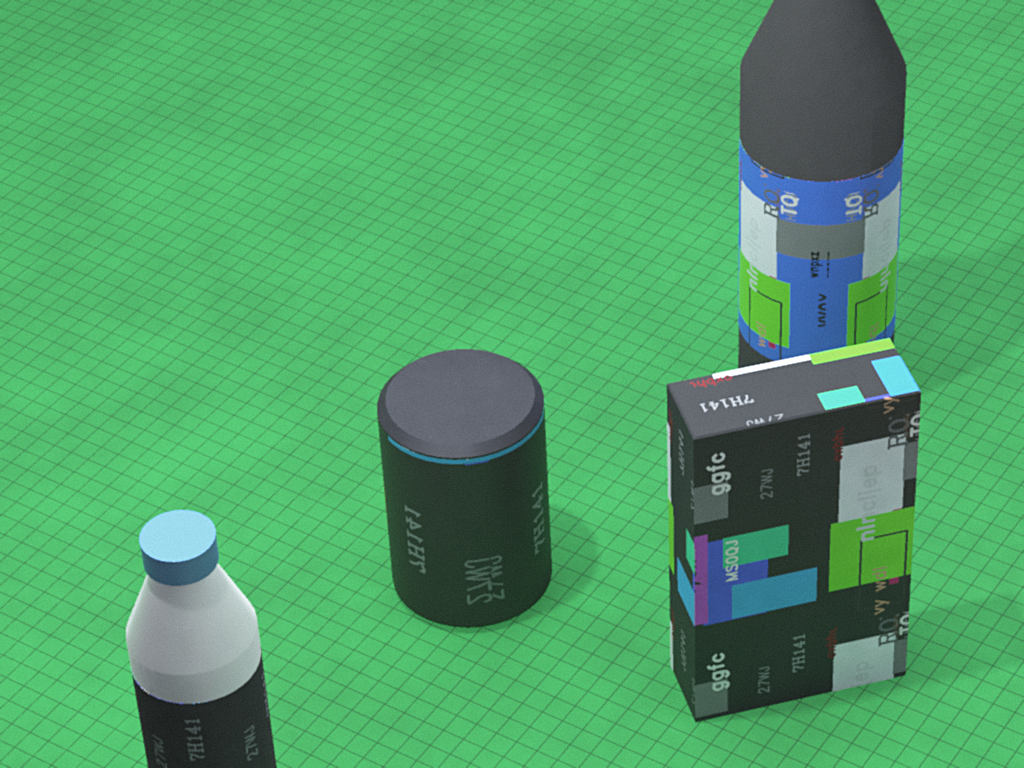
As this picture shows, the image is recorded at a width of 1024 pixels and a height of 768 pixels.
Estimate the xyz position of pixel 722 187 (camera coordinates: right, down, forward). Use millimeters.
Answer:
(113, -106, 1648)

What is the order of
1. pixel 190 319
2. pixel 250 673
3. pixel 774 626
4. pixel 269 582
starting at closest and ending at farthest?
pixel 250 673, pixel 774 626, pixel 269 582, pixel 190 319

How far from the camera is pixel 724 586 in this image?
1.295m

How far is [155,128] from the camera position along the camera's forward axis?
1.713 metres

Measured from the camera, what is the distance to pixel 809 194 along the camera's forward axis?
1.399 m

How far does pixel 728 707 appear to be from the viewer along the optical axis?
4.404ft

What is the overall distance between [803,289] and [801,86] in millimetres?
110

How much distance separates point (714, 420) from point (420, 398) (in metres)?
0.161

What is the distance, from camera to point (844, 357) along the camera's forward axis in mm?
1273

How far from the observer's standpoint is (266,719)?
1264 mm

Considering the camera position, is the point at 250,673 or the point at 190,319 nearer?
the point at 250,673

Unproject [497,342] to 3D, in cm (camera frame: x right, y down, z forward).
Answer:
(-0.7, -2.1, 155.4)

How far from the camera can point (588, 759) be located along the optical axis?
4.362ft

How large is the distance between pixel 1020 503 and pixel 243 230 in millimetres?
450

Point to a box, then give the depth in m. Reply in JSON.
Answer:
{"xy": [791, 527], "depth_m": 1.284}

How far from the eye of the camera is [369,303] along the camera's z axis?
5.193 feet

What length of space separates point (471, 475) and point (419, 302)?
0.265 metres

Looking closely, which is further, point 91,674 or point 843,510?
point 91,674
